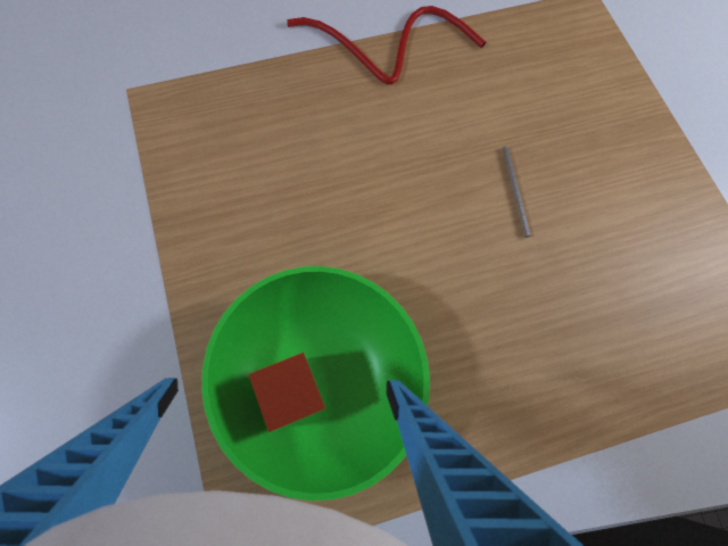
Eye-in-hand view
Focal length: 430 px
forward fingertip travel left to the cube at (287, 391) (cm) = 5.1
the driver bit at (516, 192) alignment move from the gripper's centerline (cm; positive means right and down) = 13.8, -5.9
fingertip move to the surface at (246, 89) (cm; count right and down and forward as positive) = -3.5, -12.6, 18.0
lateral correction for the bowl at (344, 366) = right
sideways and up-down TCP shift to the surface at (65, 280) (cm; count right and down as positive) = -13.4, -0.9
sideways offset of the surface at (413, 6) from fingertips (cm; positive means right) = 8.4
